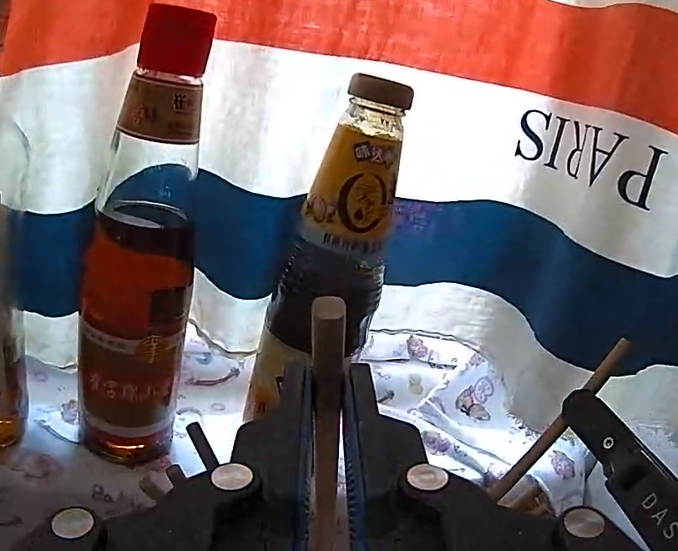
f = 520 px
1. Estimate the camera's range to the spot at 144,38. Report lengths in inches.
Its depth is about 8.1 in.
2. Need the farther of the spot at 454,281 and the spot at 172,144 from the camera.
The spot at 454,281 is deeper.
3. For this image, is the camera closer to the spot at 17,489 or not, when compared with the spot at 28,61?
No
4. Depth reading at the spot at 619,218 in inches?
That's 9.5 in.
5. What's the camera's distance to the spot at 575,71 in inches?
The spot at 575,71 sits about 10.9 in away.
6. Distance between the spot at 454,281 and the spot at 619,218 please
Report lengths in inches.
Just about 5.4 in.
